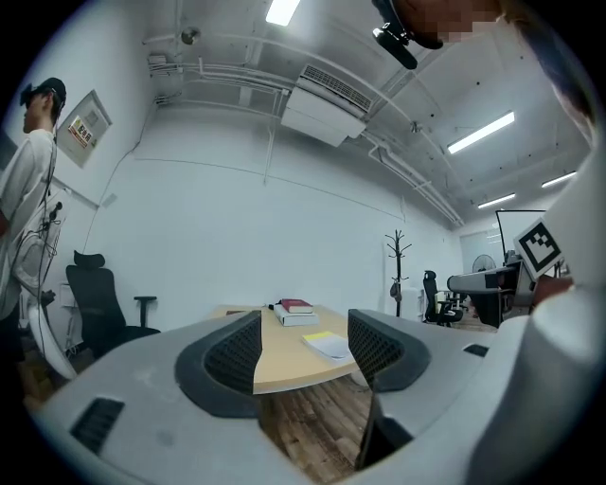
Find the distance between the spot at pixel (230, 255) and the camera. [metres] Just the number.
1.196
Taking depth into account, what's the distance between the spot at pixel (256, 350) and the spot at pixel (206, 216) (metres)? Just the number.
1.425
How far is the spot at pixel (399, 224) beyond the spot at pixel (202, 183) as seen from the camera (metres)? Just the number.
1.186
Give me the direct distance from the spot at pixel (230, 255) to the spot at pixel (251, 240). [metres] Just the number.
0.236
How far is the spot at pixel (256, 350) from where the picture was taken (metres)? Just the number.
0.080
